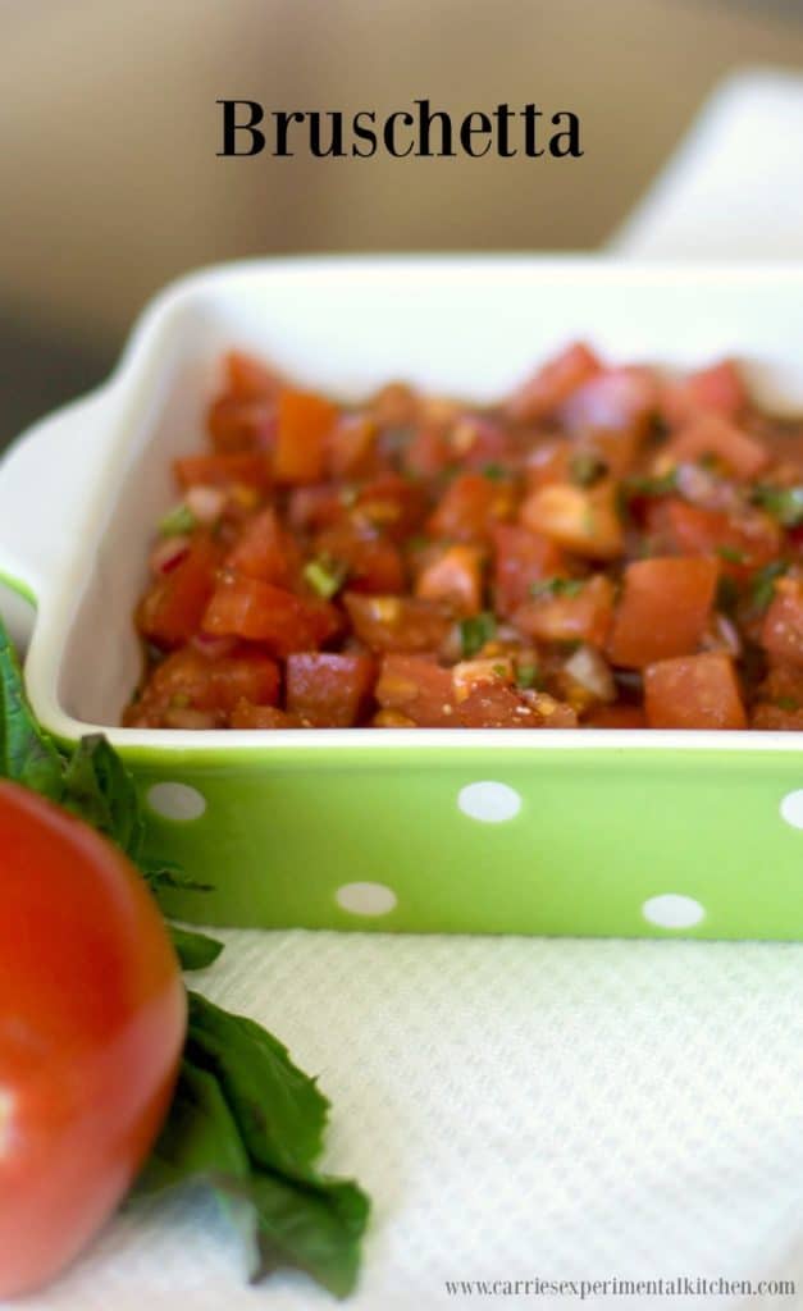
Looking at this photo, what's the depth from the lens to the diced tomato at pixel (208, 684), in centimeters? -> 37.7cm
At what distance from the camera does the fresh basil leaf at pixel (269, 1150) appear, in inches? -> 12.5in
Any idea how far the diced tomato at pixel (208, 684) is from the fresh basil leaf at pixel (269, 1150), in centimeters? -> 8.6cm
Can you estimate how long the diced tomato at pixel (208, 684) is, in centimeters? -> 2.1cm
